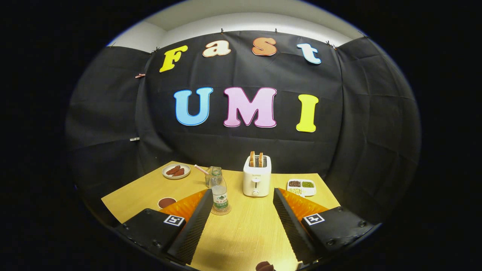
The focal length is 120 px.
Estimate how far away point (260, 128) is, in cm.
78.2
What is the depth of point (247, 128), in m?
0.792
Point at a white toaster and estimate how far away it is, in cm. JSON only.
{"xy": [257, 181], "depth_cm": 46.9}
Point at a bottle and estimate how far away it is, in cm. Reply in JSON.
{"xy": [218, 187], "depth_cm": 36.7}
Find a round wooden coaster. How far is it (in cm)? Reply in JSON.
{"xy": [215, 212], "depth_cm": 39.2}
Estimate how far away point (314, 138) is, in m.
0.764
